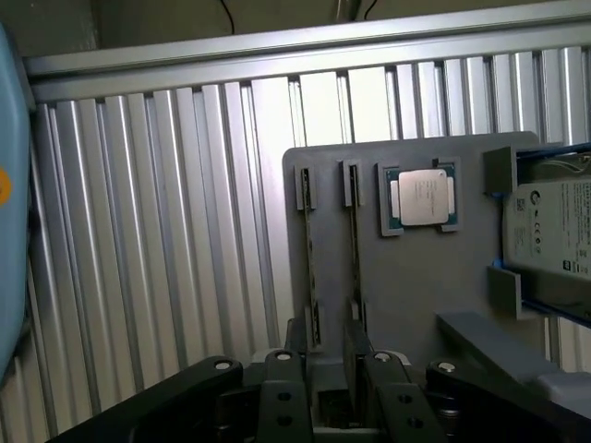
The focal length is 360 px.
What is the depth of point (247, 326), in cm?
30.5
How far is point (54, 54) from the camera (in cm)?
29.2
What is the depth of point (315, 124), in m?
0.30
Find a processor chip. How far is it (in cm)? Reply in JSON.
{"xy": [423, 194], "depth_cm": 27.9}
